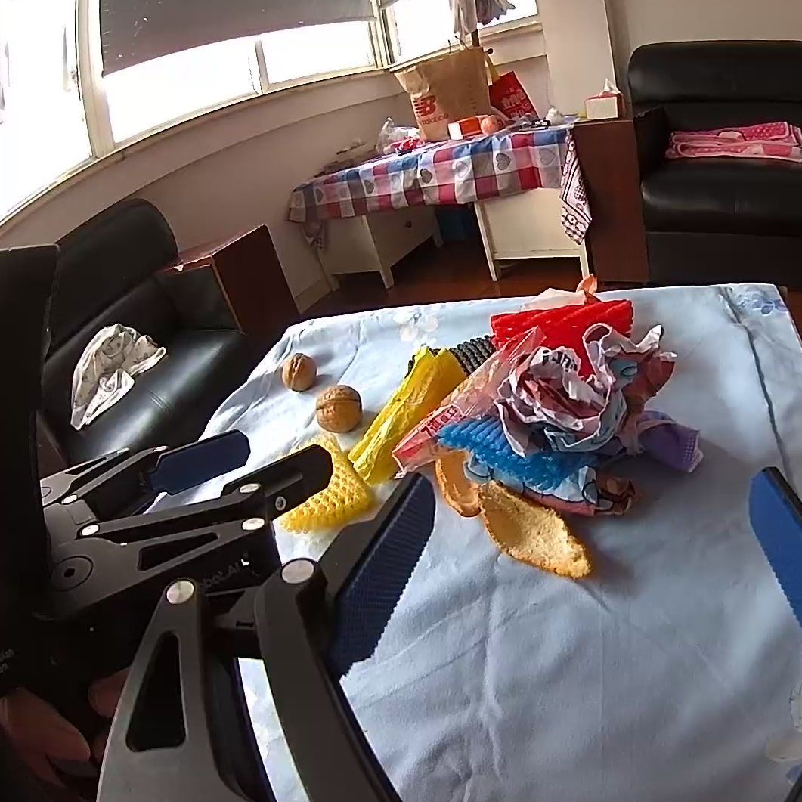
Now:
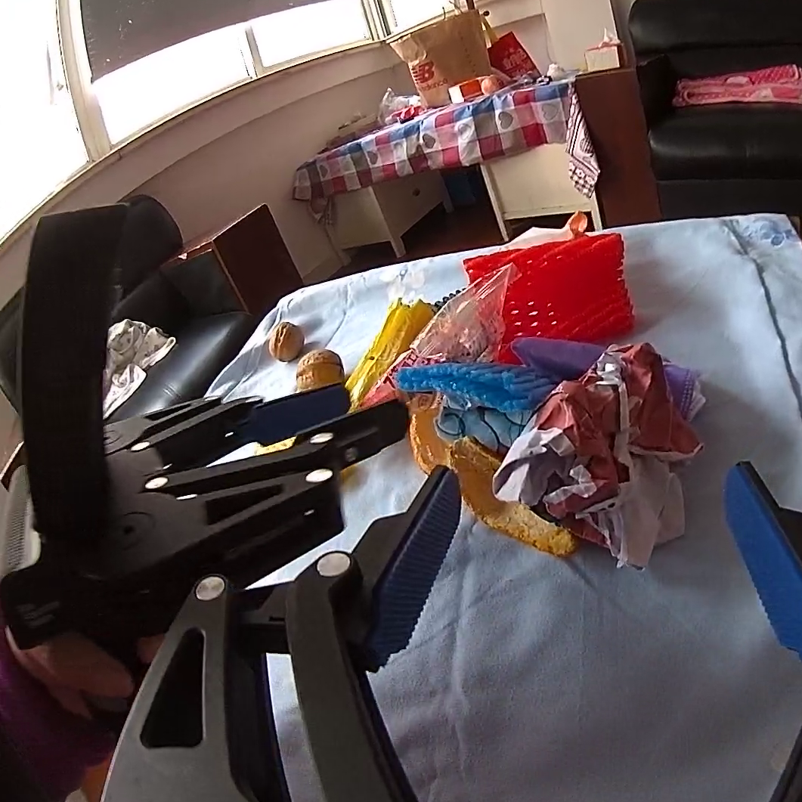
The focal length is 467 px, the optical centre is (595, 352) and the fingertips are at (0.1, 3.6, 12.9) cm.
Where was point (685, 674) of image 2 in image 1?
[692, 682]
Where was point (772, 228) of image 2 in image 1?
[763, 298]
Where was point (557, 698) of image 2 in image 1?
[581, 703]
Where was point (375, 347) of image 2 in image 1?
[402, 389]
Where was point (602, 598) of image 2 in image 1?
[617, 618]
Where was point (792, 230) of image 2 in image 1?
[780, 300]
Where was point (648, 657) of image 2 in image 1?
[659, 668]
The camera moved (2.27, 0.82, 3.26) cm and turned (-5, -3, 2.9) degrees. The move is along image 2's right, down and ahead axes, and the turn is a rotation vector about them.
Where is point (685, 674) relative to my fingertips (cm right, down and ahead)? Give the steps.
In image 1: (692, 682)
Lens distortion: too large to triangulate
Estimated depth ~ 12.8 cm
Right of the camera ~ 3.0 cm
Down from the camera ~ 10.9 cm
Offset = (right, down, depth) - fingertips = (3.0, 10.9, 12.8) - (0.1, 3.6, 12.9) = (2.9, 7.3, -0.1) cm
Between the fingers? no
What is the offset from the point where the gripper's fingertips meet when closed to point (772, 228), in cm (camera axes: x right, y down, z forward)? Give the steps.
In image 1: (763, 298)
Lens distortion: too large to triangulate
Estimated depth ~ 31.6 cm
Right of the camera ~ 13.0 cm
Down from the camera ~ -9.1 cm
Offset = (right, down, depth) - fingertips = (13.0, -9.1, 31.6) - (0.1, 3.6, 12.9) = (12.9, -12.7, 18.7) cm
Between the fingers? no
